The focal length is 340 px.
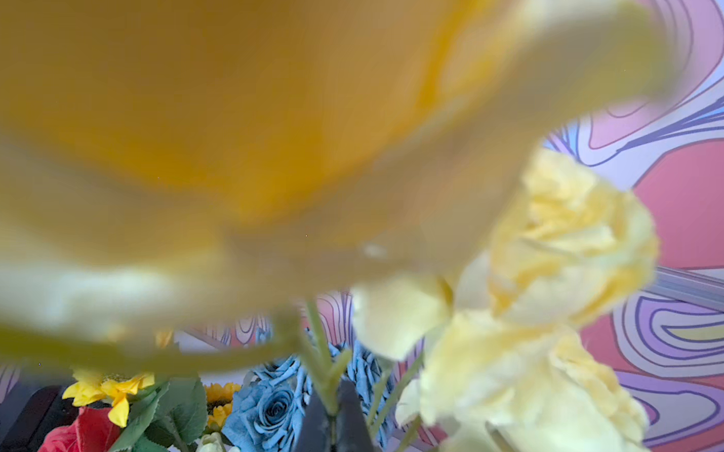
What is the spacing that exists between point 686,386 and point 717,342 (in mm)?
77

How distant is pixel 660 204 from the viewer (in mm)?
497

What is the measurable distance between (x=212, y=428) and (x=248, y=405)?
0.169ft

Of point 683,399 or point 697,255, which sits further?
point 683,399

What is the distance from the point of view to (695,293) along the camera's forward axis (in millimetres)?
527

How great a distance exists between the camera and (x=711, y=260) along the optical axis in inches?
19.92

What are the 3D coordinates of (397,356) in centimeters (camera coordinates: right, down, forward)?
(0.9, 3.4, 9.9)

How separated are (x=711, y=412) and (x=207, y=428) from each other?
2.320 ft

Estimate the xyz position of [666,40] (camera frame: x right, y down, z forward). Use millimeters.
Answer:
(361, -208, 424)

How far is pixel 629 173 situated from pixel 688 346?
264mm

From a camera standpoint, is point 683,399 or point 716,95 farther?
point 683,399

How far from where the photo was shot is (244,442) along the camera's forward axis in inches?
12.94

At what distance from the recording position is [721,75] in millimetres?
424

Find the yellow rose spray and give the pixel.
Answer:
(565, 227)

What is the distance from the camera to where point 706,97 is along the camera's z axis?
437mm

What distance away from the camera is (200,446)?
33.8 cm

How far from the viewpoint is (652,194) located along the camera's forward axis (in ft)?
1.62
